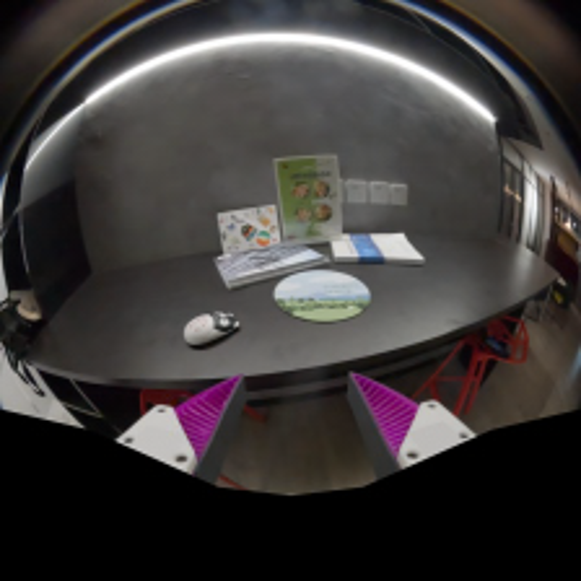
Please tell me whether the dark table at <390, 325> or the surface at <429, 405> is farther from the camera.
I think the dark table at <390, 325>.
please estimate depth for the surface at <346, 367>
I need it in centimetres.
It's 34.0 cm away.
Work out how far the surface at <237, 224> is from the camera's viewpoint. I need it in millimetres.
Roughly 758 mm.
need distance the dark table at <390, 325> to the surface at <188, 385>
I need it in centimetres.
Close to 37.5 cm.
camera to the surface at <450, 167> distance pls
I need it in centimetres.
It's roughly 77.2 cm from the lens.
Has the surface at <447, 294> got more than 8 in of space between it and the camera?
yep
